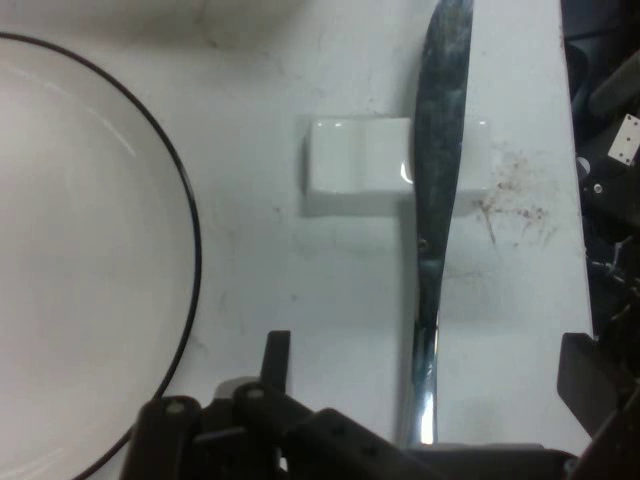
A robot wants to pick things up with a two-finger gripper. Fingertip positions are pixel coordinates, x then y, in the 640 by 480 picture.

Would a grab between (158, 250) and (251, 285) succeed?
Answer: Yes

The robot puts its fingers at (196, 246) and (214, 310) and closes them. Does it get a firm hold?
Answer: No

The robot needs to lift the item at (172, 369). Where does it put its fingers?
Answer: [[172, 275], [238, 280]]

